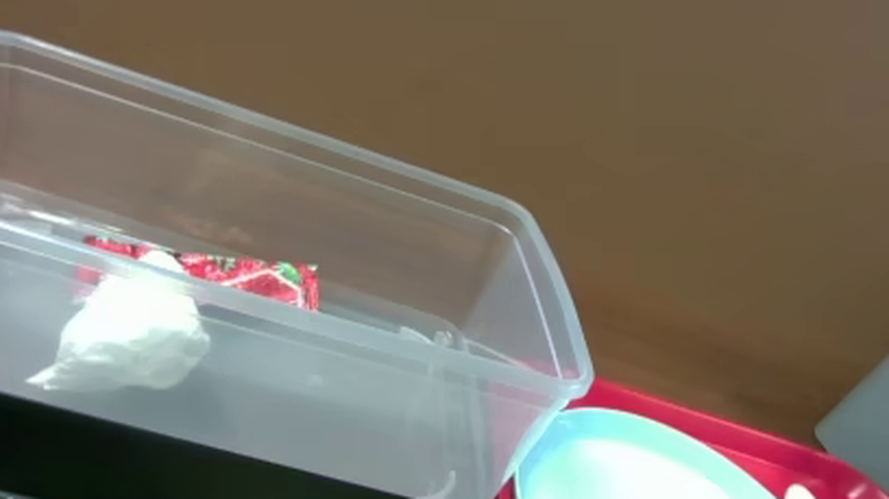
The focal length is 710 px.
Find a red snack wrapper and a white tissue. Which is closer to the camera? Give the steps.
Red snack wrapper: pixel (284, 282), depth: about 42.4 cm
White tissue: pixel (134, 341), depth: about 25.7 cm
Comparison: 25.7 < 42.4
Closer to the camera: white tissue
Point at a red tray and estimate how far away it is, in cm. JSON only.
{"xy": [783, 463], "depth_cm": 48.2}
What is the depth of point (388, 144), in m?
0.594
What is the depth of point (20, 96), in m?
0.375
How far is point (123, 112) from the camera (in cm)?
38.5
